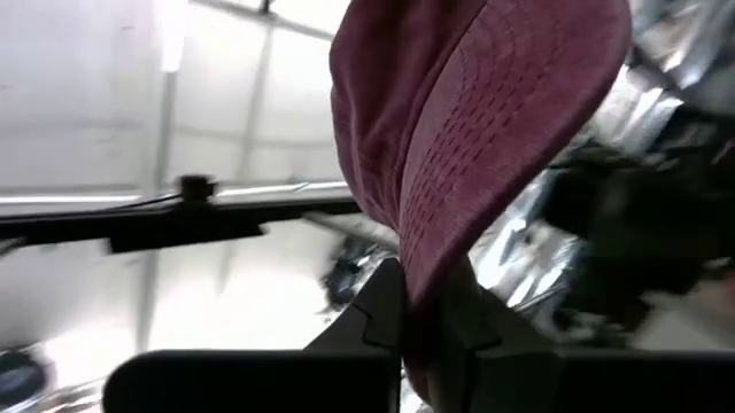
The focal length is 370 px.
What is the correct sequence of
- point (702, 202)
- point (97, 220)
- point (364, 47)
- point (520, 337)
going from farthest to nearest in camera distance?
point (97, 220) > point (702, 202) > point (364, 47) > point (520, 337)

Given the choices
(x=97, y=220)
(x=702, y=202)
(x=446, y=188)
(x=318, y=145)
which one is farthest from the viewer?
(x=318, y=145)

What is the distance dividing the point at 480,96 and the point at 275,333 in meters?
3.338

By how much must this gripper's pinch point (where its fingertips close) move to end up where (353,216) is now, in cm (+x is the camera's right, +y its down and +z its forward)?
(-4.7, -0.3, 74.9)

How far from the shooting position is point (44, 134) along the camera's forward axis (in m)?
1.524

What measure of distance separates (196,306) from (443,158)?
2.803m

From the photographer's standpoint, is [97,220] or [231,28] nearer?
[97,220]

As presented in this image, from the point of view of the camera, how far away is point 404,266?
92 millimetres

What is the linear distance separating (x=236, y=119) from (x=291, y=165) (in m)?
0.495

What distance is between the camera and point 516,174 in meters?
0.075

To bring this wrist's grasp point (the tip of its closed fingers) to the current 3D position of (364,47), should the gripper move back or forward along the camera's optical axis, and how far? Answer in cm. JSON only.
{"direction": "forward", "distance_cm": 2.2}

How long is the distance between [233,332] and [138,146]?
64.99 inches

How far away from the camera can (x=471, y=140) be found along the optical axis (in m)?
0.086

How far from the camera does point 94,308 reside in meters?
2.126

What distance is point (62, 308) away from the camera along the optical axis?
2020 mm

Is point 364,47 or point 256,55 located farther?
point 256,55

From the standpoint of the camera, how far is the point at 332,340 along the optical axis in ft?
0.193

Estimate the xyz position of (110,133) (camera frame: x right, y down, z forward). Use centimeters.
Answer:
(-117.2, -34.5, 166.6)

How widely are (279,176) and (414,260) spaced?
2377 millimetres

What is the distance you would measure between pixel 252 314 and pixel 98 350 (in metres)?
0.979

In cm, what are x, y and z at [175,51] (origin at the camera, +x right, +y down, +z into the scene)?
(-86.8, -71.0, 164.4)

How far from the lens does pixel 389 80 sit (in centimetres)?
12.9

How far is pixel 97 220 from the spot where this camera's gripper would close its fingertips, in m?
0.585

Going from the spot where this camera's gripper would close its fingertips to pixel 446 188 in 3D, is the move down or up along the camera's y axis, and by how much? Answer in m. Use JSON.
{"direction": "up", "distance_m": 0.023}

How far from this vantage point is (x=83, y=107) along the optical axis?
1.555m

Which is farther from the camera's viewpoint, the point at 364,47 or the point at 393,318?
the point at 364,47

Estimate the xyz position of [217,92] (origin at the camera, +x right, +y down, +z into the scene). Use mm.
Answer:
(-761, -590, 1854)
